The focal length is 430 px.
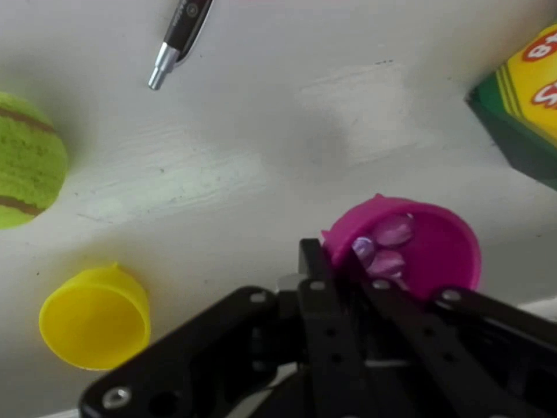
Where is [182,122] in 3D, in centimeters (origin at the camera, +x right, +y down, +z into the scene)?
(-5.1, -4.6, 22.2)

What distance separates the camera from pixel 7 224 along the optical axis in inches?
7.18

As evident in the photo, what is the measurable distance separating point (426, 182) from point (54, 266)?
0.744ft

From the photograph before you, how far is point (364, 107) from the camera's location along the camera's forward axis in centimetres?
23.0

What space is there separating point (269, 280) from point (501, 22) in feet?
0.61

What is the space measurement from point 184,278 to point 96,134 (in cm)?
10.1

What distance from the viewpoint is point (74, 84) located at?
20.8 centimetres

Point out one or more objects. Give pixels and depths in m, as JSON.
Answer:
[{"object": "pink bowl", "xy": [448, 244], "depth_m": 0.174}, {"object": "yellow bowl", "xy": [94, 325], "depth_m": 0.247}]

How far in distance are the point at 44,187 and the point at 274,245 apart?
13.1 centimetres

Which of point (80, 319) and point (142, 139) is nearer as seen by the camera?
point (142, 139)

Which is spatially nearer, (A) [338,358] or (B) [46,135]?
(A) [338,358]

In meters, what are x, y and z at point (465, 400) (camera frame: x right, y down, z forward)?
(0.033, 0.034, 0.077)

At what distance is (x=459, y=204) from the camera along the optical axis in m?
0.26

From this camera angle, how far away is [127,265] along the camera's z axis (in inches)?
10.07

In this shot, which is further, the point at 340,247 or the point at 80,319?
the point at 80,319

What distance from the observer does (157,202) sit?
9.46 inches

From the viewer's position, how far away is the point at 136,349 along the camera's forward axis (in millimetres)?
246

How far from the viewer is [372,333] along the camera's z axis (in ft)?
0.40
